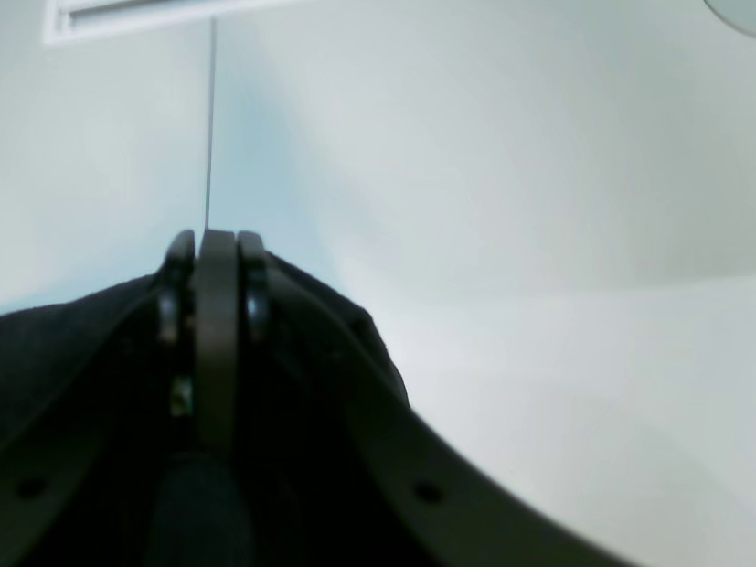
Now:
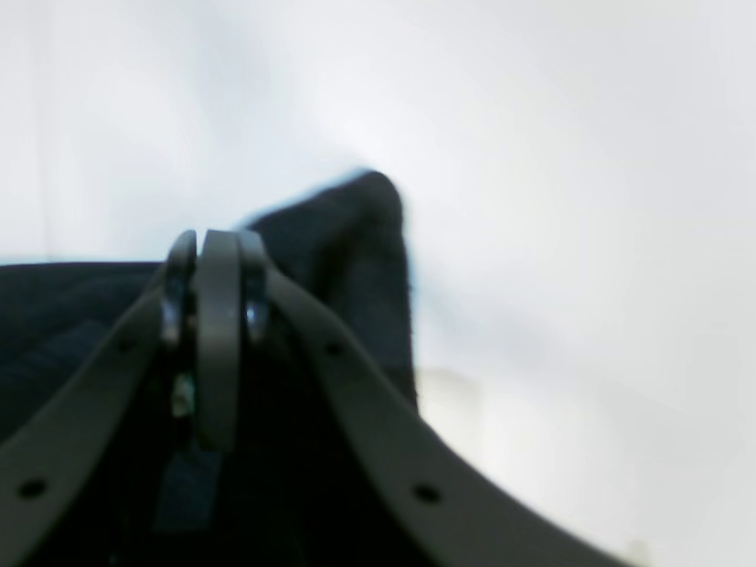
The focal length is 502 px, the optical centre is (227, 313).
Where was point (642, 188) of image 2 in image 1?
out of view
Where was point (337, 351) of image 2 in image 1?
on the gripper
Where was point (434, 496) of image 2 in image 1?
on the gripper
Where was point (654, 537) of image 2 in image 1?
out of view
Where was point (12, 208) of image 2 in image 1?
out of view
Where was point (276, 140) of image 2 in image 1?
out of view
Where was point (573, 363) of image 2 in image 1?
out of view
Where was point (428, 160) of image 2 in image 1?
out of view
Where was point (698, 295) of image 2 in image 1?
out of view
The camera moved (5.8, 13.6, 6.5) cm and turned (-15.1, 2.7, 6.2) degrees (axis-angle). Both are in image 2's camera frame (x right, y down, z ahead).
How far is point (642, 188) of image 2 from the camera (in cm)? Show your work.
In image 1: out of view, so can't triangulate
Depth ≈ 14.7 cm
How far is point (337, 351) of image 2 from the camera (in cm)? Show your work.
In image 1: it moves with the camera, so can't triangulate
Depth ≈ 8.4 cm
